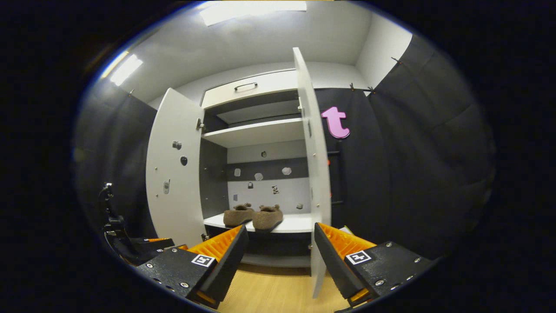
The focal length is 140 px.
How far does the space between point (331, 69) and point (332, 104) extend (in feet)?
3.706

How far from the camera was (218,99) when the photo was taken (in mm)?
588

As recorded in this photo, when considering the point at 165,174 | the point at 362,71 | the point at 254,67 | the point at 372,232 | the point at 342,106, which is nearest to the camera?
the point at 165,174

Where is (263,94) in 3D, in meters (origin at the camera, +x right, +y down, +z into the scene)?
(-0.067, -0.331, 0.552)

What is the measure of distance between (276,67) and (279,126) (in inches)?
66.19

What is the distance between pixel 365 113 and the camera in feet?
2.784

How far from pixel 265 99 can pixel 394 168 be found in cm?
90.8

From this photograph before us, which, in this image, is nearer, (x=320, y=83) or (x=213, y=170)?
(x=213, y=170)

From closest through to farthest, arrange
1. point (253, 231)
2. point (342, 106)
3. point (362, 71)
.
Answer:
point (253, 231) → point (342, 106) → point (362, 71)

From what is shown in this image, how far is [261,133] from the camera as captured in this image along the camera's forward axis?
25.32 inches

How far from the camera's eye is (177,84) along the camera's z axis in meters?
1.735

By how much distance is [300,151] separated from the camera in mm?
811

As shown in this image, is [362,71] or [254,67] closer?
[362,71]

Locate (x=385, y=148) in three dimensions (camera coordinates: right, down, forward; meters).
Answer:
(0.743, -0.086, 0.756)

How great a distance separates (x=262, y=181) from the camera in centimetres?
81.9

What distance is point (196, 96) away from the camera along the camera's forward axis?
64.89 inches

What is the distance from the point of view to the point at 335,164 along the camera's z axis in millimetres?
891

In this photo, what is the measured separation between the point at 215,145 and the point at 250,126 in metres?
0.305

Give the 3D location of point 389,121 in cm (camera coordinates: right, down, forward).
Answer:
(76.9, -30.6, 70.1)

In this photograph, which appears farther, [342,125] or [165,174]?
[342,125]

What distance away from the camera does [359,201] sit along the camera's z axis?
76.5 cm

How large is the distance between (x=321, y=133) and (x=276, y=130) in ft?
1.393

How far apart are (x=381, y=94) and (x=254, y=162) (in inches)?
43.22
